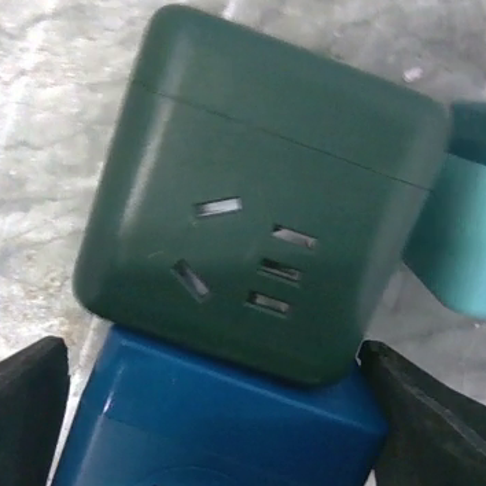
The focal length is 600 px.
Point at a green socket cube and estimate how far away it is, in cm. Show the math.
Pixel: (273, 159)
Edges: (203, 354), (309, 52)
Size in the image = sqrt((309 - 203)^2 + (354 - 52)^2) = 320 px
Actual size: about 5.5 cm
Depth = focal length * actual size / size in the image = 600 * 5.5 / 320 = 10.3 cm
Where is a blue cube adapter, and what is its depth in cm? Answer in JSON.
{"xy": [217, 459], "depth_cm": 11.1}
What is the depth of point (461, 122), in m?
0.137
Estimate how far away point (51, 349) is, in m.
0.136
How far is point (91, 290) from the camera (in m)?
0.106
